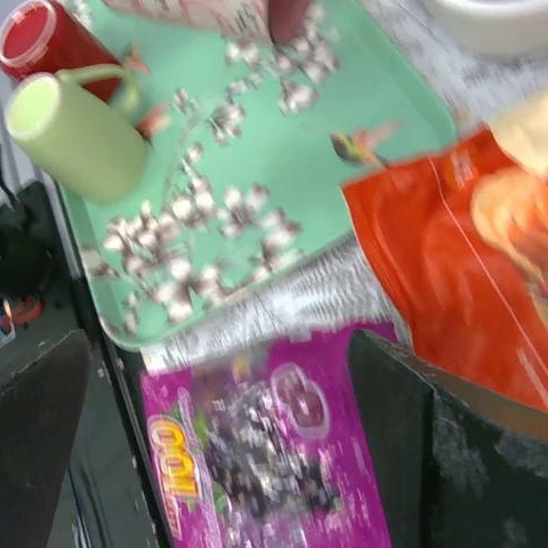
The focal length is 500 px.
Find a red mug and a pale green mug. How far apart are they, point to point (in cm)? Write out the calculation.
Red mug: pixel (46, 42), depth ≈ 43.2 cm
Pale green mug: pixel (75, 136), depth ≈ 39.5 cm
Offset in the image plane ≈ 10.1 cm
Depth offset = 43.2 - 39.5 = 3.7 cm
Straight-line distance = √(offset in the image plane² + depth offset²) = √(10.1² + 3.7²) = 10.8 cm
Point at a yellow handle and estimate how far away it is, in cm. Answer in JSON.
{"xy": [93, 73], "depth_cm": 41.2}
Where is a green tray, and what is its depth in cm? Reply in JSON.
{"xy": [271, 122], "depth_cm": 41.3}
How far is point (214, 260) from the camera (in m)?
0.398
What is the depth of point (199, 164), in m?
0.432
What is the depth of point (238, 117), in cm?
42.9
